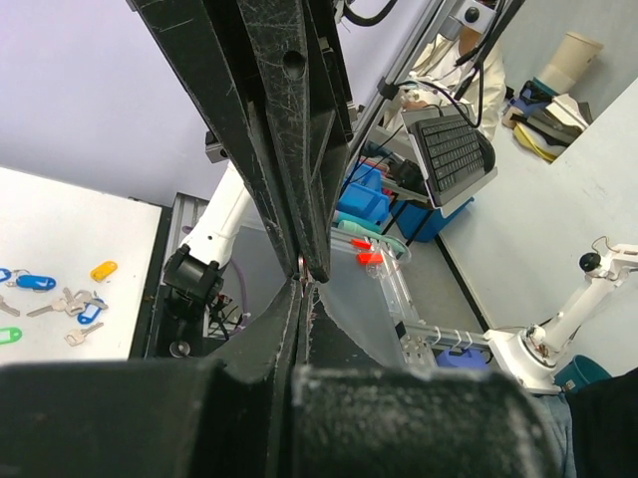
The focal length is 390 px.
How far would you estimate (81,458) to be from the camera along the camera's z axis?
29mm

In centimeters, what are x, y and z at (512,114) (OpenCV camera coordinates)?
(131.6, -87.1, 261.2)

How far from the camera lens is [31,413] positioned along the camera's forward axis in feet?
0.102

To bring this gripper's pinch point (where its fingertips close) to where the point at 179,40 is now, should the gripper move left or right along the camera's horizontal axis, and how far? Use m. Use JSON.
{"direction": "left", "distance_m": 0.043}

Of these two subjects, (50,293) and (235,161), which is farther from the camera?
(50,293)

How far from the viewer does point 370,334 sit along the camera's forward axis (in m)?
0.827

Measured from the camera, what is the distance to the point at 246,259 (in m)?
0.817

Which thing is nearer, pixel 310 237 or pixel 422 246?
pixel 310 237

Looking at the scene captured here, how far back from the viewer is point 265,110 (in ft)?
0.495

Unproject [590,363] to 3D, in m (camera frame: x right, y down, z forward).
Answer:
(1.204, 0.530, 1.704)

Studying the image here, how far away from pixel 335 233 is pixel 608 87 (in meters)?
2.184

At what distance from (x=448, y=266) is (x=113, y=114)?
249.0 cm

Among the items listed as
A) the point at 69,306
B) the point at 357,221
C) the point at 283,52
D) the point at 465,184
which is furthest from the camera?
the point at 357,221

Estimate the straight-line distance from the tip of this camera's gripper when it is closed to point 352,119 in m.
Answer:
0.094

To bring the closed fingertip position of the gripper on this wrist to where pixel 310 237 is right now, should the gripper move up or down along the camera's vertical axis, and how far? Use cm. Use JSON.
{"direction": "up", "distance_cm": 1.9}

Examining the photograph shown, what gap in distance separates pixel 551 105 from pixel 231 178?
2562mm

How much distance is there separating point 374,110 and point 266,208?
0.647 meters

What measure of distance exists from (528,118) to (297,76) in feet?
9.210

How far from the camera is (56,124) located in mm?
706

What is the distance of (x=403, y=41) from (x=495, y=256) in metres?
2.074

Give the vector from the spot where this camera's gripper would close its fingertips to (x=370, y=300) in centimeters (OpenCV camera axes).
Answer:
(12.8, 11.4, 75.8)

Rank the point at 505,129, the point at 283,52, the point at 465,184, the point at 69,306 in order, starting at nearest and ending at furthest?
the point at 283,52
the point at 69,306
the point at 465,184
the point at 505,129

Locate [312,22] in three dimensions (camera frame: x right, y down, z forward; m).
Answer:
(-0.002, -0.083, 0.147)

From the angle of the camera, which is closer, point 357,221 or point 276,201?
point 276,201

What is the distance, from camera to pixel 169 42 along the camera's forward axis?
13.5 centimetres

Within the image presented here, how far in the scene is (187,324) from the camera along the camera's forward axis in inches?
24.90

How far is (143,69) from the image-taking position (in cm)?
66.4
